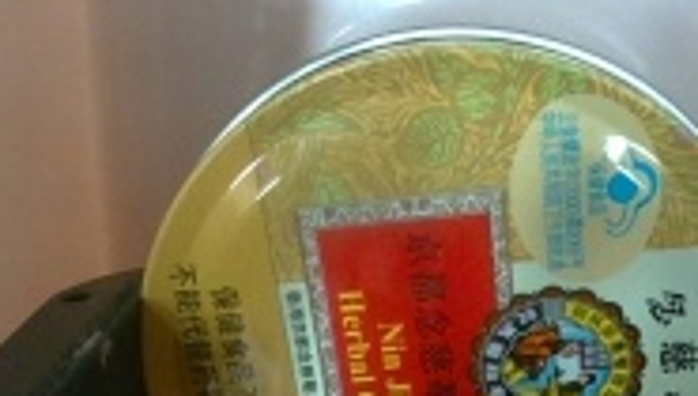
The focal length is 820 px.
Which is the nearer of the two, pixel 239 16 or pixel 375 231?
pixel 375 231

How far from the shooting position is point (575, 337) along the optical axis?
0.265ft

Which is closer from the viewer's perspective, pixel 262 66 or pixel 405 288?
pixel 405 288

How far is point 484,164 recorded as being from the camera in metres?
0.078

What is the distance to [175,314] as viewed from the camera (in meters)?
0.086

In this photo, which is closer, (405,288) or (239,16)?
(405,288)

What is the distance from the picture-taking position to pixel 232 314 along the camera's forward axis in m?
0.085

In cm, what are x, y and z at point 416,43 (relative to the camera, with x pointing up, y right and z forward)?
(1.4, 0.6, 7.7)

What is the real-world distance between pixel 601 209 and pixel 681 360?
18 mm

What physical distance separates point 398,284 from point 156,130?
6.2cm

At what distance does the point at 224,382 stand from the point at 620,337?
41 millimetres

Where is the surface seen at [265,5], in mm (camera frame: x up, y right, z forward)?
(27, -12, 119)

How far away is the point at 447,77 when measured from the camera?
0.077 m

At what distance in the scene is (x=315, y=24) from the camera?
11.9 centimetres

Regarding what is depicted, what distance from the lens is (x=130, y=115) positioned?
130mm

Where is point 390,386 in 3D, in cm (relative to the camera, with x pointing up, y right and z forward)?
(-2.0, 0.4, 8.4)

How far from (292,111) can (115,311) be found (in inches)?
1.09

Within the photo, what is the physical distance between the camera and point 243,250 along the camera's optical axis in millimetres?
83

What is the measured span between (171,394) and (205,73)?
0.178 feet

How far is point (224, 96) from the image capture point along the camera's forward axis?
0.411ft
